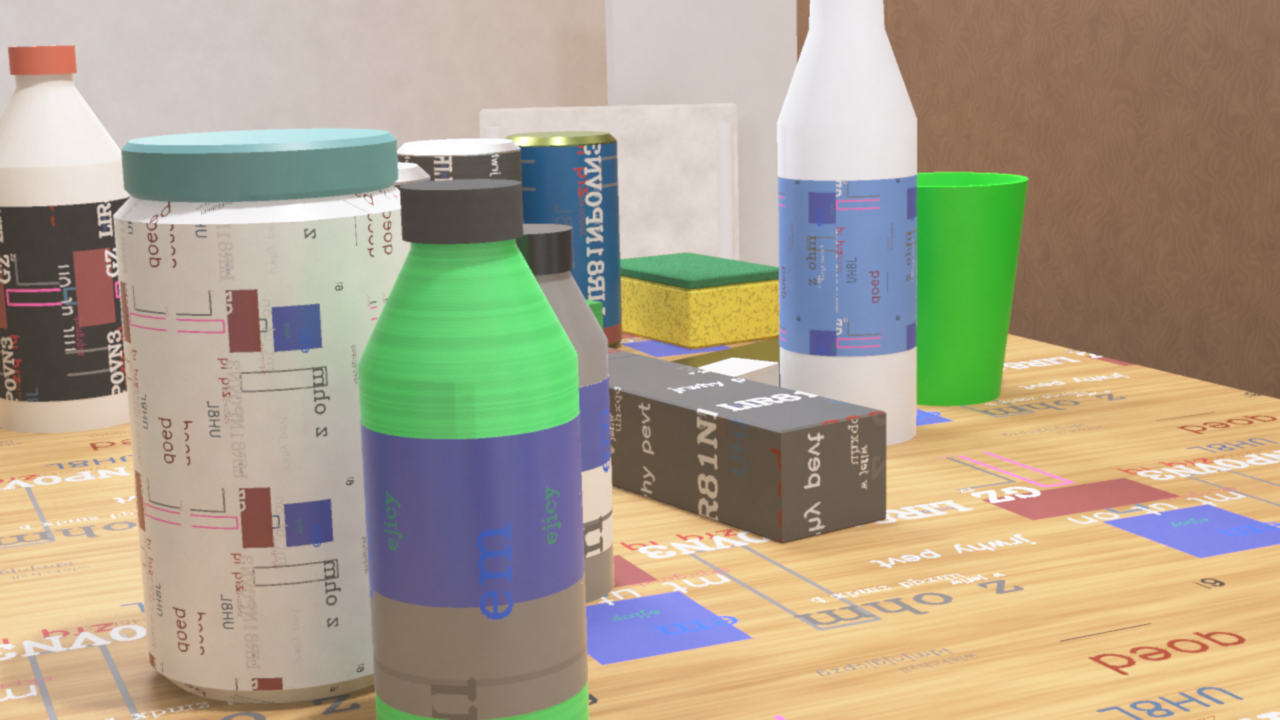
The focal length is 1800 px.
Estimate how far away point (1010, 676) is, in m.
0.501
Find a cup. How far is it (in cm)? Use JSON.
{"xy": [965, 283], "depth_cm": 83.6}
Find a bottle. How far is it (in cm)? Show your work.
Pixel: (58, 254)
Opposite edges: (64, 431), (65, 45)
Size in pixels = sqrt((65 - 64)^2 + (431 - 45)^2) = 386 px
Actual size: about 18.0 cm
Depth = focal length * actual size / size in pixels = 1800 * 18.0 / 386 = 83.9 cm
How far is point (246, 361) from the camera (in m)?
0.471
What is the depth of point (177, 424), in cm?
47.9
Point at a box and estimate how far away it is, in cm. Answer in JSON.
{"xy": [745, 449], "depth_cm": 64.4}
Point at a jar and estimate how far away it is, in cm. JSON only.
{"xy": [254, 399], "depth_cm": 47.3}
